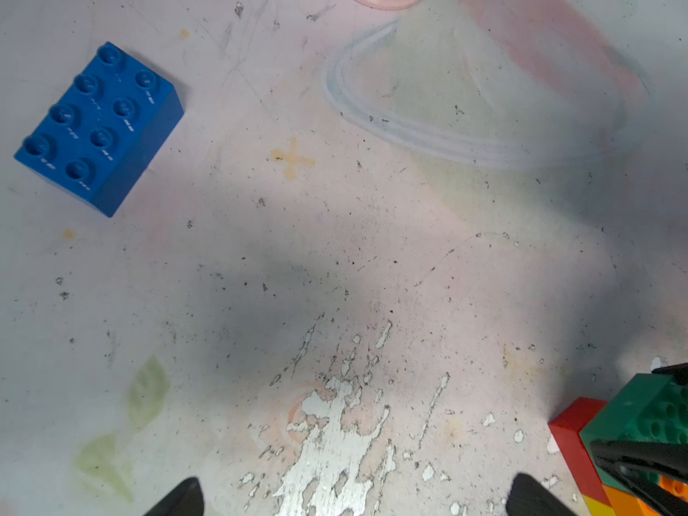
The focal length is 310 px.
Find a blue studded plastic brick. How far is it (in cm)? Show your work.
Position in the image: (96, 141)
Opposite edges: (62, 186), (145, 66)
Size in the image = √((145 − 62)² + (186 − 66)²) = 146 px
Physical size ≈ 6.2 cm
Distance from the camera = focal length × physical size / size in the image = 310 × 6.2 / 146 = 13.2 cm
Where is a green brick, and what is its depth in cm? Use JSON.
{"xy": [648, 415], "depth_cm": 17.1}
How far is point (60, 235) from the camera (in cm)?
14.9
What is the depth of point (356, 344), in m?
0.177
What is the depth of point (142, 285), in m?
0.155
